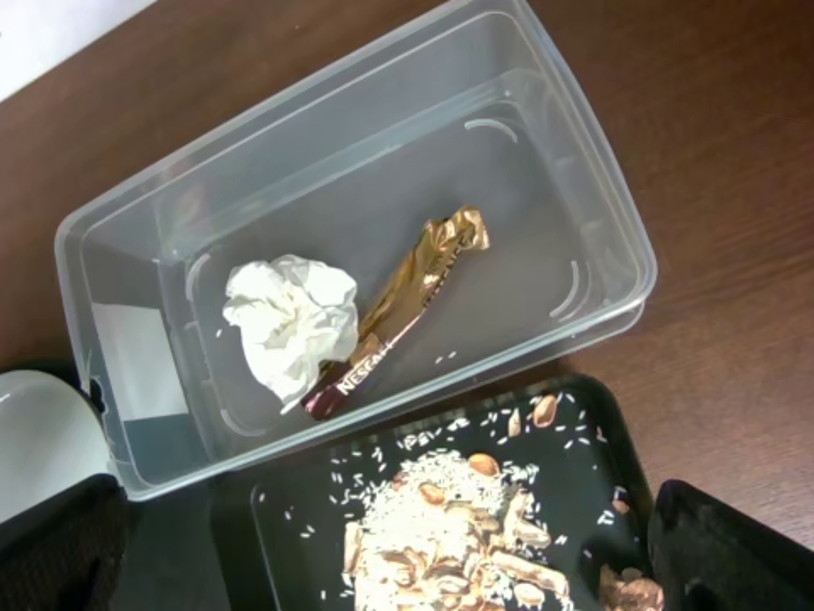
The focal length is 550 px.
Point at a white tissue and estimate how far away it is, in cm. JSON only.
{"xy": [290, 308], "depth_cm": 35.5}
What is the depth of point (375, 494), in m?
0.37
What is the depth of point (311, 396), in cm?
36.0
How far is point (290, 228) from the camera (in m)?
0.41
